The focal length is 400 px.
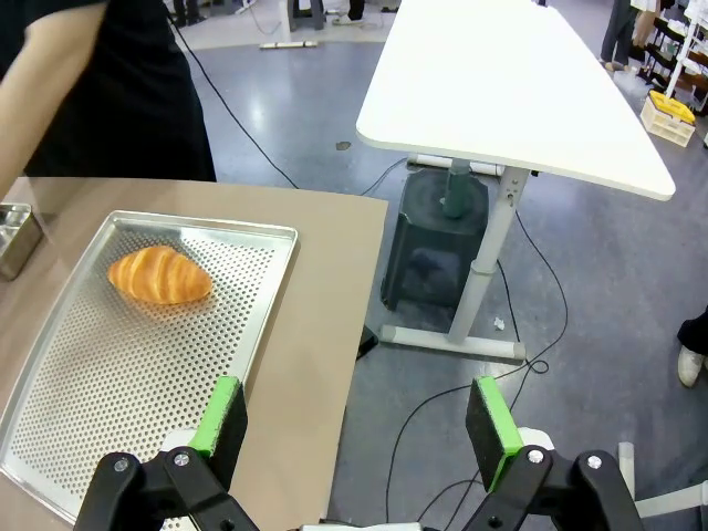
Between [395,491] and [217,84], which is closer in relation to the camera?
[395,491]

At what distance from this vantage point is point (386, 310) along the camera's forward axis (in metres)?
1.465

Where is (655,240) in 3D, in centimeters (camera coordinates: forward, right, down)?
(161.8, 152.4, -16.8)

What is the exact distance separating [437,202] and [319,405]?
35.96 inches

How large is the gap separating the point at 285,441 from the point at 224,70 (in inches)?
124.10

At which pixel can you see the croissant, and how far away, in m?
[159,276], 0.409 m

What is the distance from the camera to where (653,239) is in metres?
1.624

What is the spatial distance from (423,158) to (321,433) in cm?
175.8

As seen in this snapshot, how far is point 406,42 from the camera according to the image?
0.867 metres

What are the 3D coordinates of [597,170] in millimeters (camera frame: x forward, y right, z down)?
(567, 406, -172)

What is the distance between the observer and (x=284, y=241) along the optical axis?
0.487m

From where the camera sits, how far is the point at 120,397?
36.6cm

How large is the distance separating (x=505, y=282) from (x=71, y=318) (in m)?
1.446

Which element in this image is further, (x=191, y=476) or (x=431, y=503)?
(x=431, y=503)

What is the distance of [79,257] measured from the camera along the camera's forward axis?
0.487 meters

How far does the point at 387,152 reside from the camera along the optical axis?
79.49 inches

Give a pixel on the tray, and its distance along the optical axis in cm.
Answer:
(133, 354), 39.7 cm

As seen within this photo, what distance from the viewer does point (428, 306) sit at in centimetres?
146.8

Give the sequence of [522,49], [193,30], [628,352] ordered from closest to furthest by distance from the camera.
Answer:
[522,49] < [628,352] < [193,30]
